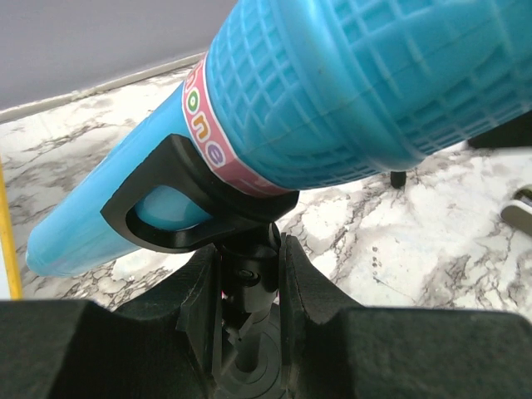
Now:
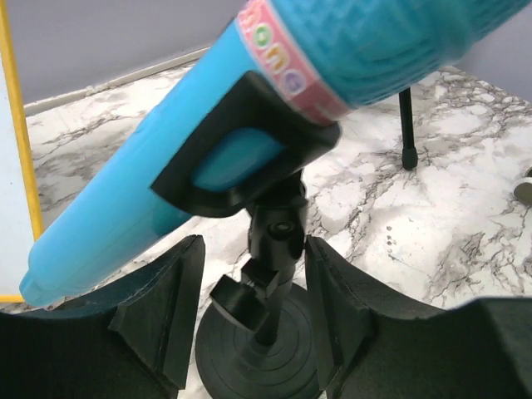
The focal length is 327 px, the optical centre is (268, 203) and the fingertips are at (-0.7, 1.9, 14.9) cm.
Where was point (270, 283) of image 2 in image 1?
[243, 326]
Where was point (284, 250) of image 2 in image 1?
[259, 290]
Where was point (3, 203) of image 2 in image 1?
out of view
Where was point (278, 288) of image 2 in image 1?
[253, 326]
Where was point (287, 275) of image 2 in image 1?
[263, 314]
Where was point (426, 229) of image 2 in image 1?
[412, 250]
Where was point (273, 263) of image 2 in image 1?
[244, 305]
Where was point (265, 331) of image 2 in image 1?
[244, 358]
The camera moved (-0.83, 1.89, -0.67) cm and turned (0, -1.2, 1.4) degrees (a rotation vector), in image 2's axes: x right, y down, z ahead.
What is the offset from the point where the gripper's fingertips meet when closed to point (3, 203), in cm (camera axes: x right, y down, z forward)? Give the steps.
Match in image 1: out of view, so can't triangulate
Estimated depth ≈ 24.0 cm
Right of the camera ≈ -19.8 cm
Down from the camera ≈ 0.0 cm
From the fingertips = (right, down, depth) − fingertips = (-19.8, 0.0, 24.0) − (-0.7, 1.9, 14.9) = (-19.1, -1.9, 9.1) cm
Between the fingers? no
